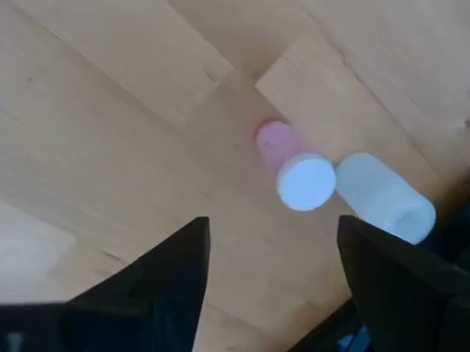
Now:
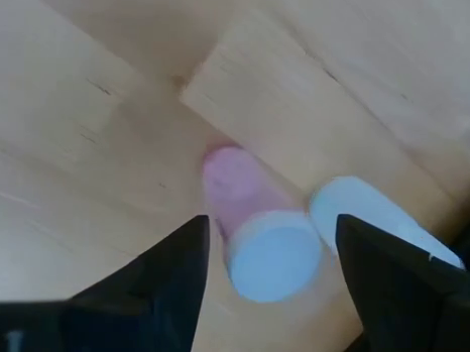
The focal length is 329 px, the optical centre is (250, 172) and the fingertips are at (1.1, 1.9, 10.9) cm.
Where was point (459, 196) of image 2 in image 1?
[450, 181]
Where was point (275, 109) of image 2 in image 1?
[317, 99]
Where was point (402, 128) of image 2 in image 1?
[409, 122]
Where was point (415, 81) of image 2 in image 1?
[420, 88]
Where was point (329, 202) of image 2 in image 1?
[350, 169]
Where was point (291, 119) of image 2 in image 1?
[328, 107]
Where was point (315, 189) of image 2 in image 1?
[341, 159]
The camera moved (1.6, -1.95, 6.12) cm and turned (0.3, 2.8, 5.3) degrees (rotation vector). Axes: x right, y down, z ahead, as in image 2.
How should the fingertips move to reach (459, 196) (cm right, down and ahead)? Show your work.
In image 1: (450, 181)
Lens distortion: small
With the camera's turn undone = (450, 181) rotated by (-0.3, -2.8, -5.3) degrees = (429, 165)
Shift in y = 165 - 196 = -31 px
Pixels from centre = 165 - 172 = -7 px
Depth = (focal length · move down - pixels from centre · move ahead) / shift = (329 · (-1.95) - (-7) · 6.12) / (-31) = (-641.55 - (-42.84)) / (-31) = -598.71 / (-31) = 19.3 cm
Right of the camera = (x - centre x) · depth / focal length = (459 - 250) · 19.3 / 329 = 12.3 cm
Down from the camera = (y - centre y) · depth / focal length = (196 - 172) · 19.3 / 329 = 1.4 cm
Offset = (right, down, depth) - fingertips = (12.3, 1.4, 19.3) - (1.1, 1.9, 10.9) = (11.2, -0.5, 8.4) cm
Between the fingers? no
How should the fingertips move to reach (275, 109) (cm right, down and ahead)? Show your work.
In image 1: (317, 99)
Lens distortion: small
With the camera's turn undone = (317, 99) rotated by (-0.3, -2.8, -5.3) degrees = (294, 96)
Shift in x = 294 - 275 = 19 px
Pixels from centre = 294 - 250 = 44 px
Depth = (focal length · move right - pixels from centre · move ahead) / shift = (329 · 1.6 - 44 · 6.12) / 19 = (526.4 - 269.28) / 19 = 257.12 / 19 = 13.5 cm
Right of the camera = (x - centre x) · depth / focal length = (275 - 250) · 13.5 / 329 = 1.0 cm
Down from the camera = (y - centre y) · depth / focal length = (109 - 172) · 13.5 / 329 = -2.6 cm
Offset = (right, down, depth) - fingertips = (1.0, -2.6, 13.5) - (1.1, 1.9, 10.9) = (-0.1, -4.5, 2.6) cm
Between the fingers? no
